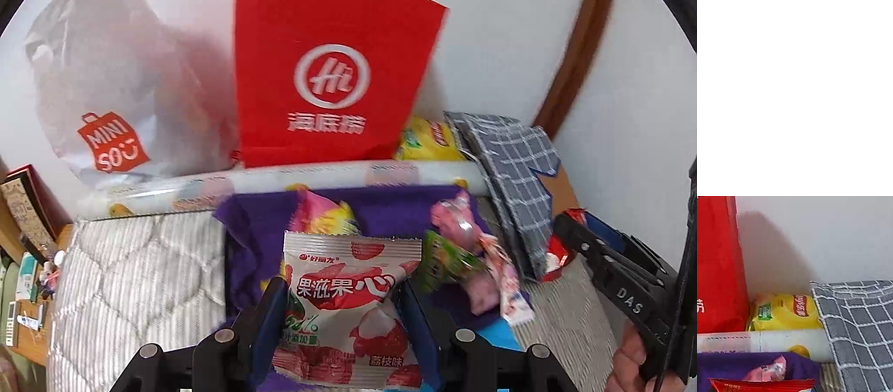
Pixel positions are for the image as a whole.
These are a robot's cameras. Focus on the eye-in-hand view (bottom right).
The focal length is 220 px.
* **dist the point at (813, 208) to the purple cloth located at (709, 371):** 0.362 meters.
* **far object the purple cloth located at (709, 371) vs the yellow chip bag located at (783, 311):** The yellow chip bag.
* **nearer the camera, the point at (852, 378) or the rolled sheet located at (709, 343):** The point at (852, 378).
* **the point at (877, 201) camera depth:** 0.416 meters.
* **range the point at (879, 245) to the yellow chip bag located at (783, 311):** 0.266 meters.
